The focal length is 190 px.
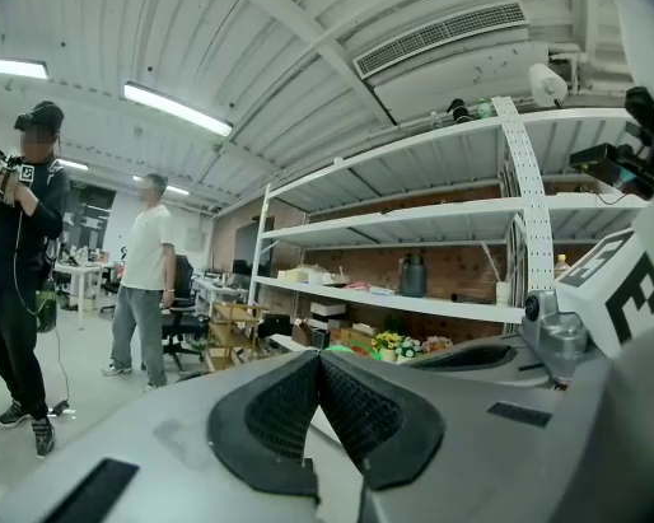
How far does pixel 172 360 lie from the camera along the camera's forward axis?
5.058 feet

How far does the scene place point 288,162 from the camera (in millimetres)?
2991

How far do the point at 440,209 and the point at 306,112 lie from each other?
6.583 ft

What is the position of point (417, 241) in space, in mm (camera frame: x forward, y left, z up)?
(1403, -696, 154)

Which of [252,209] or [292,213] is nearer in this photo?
[292,213]

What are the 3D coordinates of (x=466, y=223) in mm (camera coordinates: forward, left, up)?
(908, -749, 202)

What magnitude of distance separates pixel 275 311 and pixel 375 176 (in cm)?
211.7

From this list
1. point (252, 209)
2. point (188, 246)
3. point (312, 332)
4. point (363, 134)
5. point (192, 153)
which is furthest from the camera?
point (188, 246)

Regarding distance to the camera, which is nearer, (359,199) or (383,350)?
(383,350)

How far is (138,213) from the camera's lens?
3.14 metres

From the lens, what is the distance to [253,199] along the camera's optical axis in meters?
3.75

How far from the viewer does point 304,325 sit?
1358 mm

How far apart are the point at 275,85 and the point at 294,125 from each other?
0.62 meters

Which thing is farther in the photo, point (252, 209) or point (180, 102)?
point (252, 209)

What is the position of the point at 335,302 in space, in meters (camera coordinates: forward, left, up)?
(1.911, -0.085, -0.410)

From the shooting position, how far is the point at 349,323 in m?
1.61

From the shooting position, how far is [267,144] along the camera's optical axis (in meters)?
2.52

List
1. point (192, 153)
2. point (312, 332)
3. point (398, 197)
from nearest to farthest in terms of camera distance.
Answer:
1. point (312, 332)
2. point (398, 197)
3. point (192, 153)

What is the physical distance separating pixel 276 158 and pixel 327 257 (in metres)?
2.01

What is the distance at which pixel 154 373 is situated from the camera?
109.8cm

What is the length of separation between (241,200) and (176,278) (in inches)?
81.87

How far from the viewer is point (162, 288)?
114.3 centimetres

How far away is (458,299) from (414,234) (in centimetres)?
68.4
